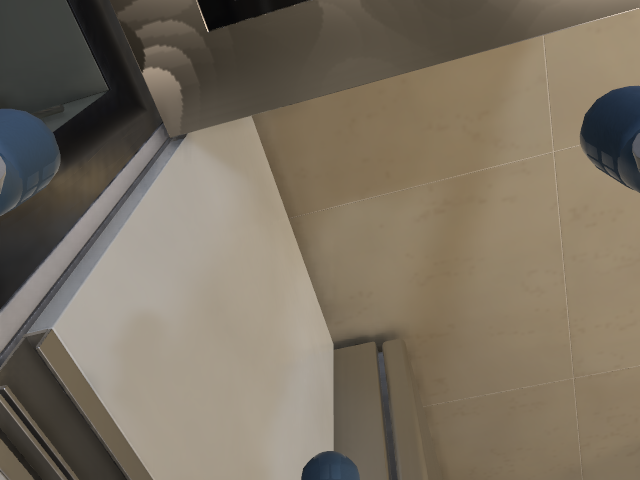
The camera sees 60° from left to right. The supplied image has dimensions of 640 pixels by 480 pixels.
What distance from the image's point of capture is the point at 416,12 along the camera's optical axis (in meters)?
0.510

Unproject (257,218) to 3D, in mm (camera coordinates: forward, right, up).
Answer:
(805, -91, 31)

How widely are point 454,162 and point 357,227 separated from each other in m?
0.229

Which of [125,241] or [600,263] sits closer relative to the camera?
[125,241]

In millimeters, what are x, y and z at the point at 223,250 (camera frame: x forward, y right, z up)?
(626, -110, -12)

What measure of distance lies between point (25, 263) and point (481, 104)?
0.847m

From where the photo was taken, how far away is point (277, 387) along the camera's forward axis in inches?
27.69

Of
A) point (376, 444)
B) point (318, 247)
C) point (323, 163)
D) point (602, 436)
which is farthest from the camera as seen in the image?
point (602, 436)

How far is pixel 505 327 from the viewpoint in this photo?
1239 millimetres

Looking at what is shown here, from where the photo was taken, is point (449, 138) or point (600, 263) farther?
point (600, 263)

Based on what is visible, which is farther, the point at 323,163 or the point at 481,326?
the point at 481,326

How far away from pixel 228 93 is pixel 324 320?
0.660 metres

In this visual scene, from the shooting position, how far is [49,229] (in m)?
0.365

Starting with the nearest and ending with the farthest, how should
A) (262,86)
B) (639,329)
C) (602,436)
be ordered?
(262,86), (639,329), (602,436)

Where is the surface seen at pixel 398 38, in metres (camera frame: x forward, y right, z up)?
(0.522, 0.074, 0.191)

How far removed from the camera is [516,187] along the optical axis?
1.070 metres

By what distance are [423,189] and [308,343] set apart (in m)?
0.379

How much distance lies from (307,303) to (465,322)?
0.422 meters

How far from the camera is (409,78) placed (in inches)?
38.23

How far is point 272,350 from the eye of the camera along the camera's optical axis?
72.1cm

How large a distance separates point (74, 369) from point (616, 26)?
0.977 meters

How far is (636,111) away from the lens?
10.2 centimetres

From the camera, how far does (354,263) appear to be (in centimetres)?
116.3
